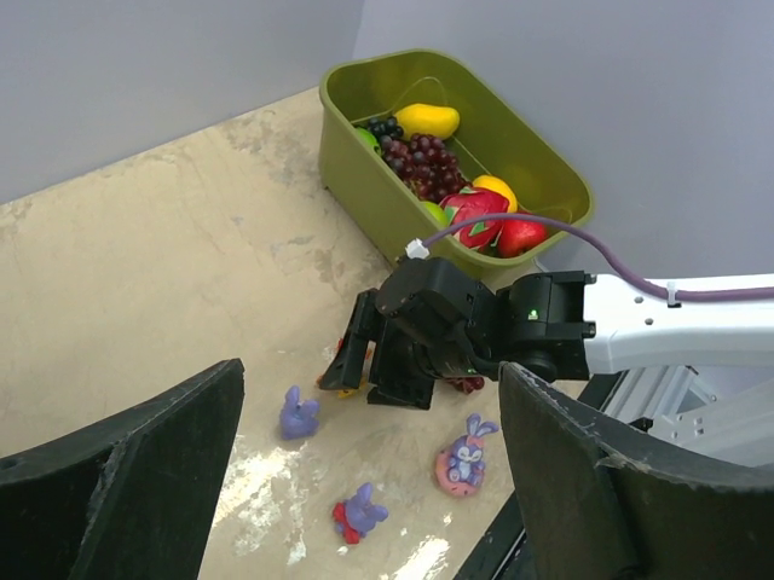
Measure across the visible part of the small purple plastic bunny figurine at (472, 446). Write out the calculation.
Real size ≈ 8.0 cm
Edge pixels: (461, 481), (481, 418)
Apparent size = √((481 − 461)² + (481 − 418)²) = 66 px
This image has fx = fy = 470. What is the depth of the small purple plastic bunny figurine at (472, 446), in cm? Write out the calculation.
Distance = focal length × real size / apparent size = 470 × 8.0 / 66 = 57.0 cm
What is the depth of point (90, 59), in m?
0.55
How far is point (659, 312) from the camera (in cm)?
32.2
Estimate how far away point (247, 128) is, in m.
0.78
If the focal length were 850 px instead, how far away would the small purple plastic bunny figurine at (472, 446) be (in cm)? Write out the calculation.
Distance = focal length × real size / apparent size = 850 × 8.0 / 66 = 103.0 cm
